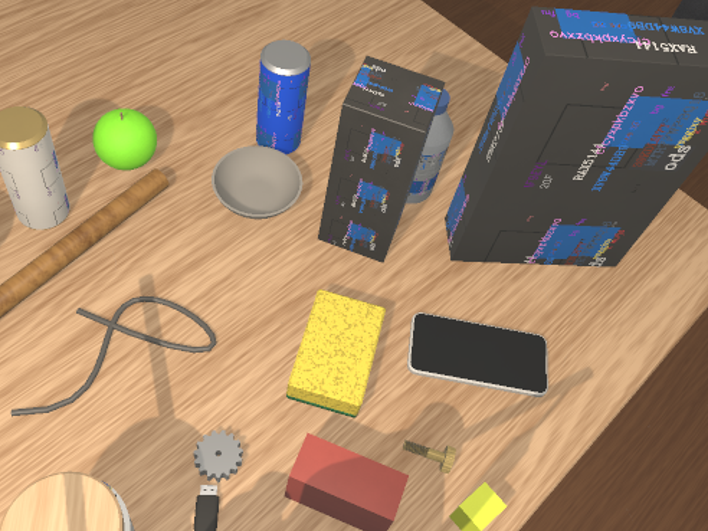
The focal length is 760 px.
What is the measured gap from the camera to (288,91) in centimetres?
79.0

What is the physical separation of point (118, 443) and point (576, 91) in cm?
49.8

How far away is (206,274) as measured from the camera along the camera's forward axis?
781 millimetres

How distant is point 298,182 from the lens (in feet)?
2.727

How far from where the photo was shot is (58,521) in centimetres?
51.1

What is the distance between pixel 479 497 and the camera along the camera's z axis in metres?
0.662

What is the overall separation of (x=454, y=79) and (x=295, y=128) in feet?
0.858

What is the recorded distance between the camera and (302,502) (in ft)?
2.186

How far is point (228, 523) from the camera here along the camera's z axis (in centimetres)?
65.3

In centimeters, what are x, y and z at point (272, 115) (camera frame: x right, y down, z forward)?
(-8.9, -16.4, 82.2)

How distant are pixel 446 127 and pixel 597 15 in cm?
20.5

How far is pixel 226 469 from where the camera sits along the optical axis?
664mm

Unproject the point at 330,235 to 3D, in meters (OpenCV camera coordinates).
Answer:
(-0.026, -0.033, 0.810)

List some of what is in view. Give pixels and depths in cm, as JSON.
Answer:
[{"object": "block", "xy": [346, 485], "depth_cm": 62.6}, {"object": "phone", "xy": [478, 354], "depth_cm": 76.7}]
